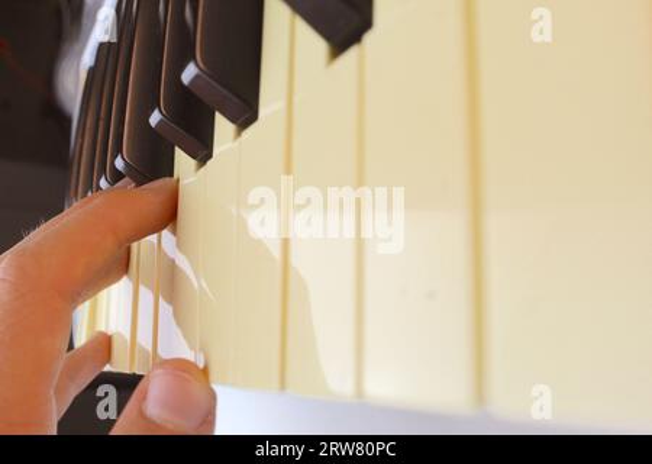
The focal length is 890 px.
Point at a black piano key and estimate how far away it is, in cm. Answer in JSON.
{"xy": [92, 122], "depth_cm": 35.8}
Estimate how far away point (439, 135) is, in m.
0.151
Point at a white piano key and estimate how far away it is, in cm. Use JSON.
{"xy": [323, 257], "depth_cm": 17.0}
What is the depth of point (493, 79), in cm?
14.6
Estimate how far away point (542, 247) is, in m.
0.140
